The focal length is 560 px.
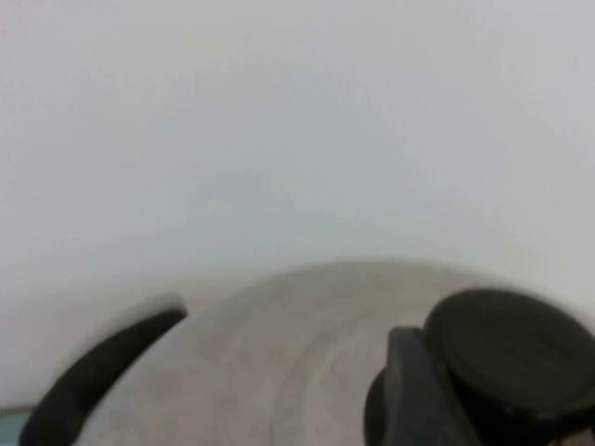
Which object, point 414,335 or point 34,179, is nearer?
point 414,335

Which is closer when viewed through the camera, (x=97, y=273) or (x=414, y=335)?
(x=414, y=335)

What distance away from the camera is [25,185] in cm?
33.2

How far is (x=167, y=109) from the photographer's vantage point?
318 mm

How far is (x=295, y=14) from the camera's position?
306 millimetres

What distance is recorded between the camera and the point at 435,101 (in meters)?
0.358

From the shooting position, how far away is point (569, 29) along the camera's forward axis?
13.58 inches

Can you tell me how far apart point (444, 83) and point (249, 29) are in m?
0.128

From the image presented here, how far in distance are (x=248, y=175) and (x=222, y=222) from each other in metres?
0.040

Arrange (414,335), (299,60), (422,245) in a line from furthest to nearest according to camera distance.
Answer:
(422,245)
(299,60)
(414,335)

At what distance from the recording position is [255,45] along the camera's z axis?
309mm

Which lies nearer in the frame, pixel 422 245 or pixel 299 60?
pixel 299 60

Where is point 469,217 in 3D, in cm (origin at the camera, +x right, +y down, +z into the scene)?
(13.1, -1.0, 42.2)

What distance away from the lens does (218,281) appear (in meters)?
0.410

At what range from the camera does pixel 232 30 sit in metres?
0.301

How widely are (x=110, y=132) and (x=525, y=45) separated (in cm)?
25.3

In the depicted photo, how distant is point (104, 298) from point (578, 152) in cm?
35.0

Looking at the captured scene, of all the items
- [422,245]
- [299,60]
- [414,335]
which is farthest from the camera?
[422,245]

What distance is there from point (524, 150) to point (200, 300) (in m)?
0.256

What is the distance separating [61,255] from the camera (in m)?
0.367

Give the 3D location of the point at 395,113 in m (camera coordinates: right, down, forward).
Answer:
(0.064, -0.074, 0.356)

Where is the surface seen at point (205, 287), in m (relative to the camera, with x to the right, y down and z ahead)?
(-0.065, 0.042, 0.412)

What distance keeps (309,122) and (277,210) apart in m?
0.068
